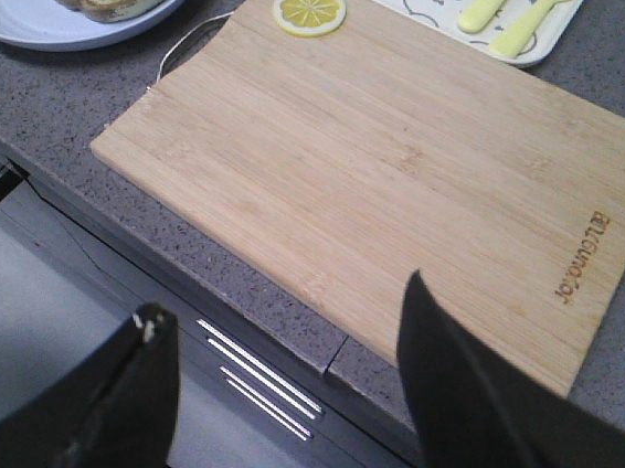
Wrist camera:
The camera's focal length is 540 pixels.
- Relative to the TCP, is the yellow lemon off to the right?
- yes
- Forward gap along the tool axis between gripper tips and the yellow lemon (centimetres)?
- 36.1 centimetres
